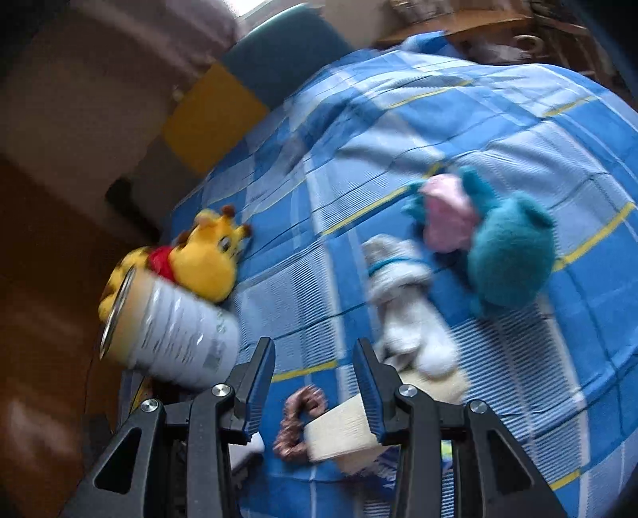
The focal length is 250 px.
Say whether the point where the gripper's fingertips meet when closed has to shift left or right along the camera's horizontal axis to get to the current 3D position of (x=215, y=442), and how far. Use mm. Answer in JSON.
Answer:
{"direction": "left", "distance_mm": 28}

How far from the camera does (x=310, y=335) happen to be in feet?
0.80

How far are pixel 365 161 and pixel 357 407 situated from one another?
0.30 metres

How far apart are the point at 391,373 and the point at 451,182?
0.15m

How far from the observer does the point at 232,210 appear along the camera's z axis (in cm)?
34.4

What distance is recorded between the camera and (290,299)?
0.28 m

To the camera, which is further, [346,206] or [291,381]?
[346,206]

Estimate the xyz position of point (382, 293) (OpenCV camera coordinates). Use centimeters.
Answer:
(4.8, 1.1, 16.4)

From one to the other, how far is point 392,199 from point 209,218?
0.25 metres

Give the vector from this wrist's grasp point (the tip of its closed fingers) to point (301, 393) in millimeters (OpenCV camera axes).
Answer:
(-12, 67, 75)

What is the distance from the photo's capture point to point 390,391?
8.1cm

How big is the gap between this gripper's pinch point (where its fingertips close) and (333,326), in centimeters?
10.3

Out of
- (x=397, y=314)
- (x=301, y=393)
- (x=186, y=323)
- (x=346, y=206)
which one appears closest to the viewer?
(x=397, y=314)

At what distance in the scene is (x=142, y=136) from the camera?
2.762ft

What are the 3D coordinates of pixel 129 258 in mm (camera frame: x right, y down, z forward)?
(-264, -29, 280)

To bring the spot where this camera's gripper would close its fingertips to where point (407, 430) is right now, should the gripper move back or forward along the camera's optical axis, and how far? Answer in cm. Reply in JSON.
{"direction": "back", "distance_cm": 6.7}

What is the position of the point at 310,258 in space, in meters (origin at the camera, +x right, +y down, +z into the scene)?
(-0.003, -0.024, 0.295)

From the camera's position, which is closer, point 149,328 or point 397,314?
point 397,314

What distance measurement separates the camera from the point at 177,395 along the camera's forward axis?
0.35 m

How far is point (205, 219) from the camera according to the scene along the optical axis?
1.065 feet

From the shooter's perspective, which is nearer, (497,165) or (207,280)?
(497,165)

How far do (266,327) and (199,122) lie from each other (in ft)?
2.74

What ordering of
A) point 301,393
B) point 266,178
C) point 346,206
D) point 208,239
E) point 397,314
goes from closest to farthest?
point 397,314 < point 301,393 < point 346,206 < point 208,239 < point 266,178

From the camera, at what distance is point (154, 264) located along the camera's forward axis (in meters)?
0.32

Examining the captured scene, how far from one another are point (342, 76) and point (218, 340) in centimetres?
58.0

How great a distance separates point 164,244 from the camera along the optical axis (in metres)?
0.81

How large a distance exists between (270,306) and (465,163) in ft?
0.93
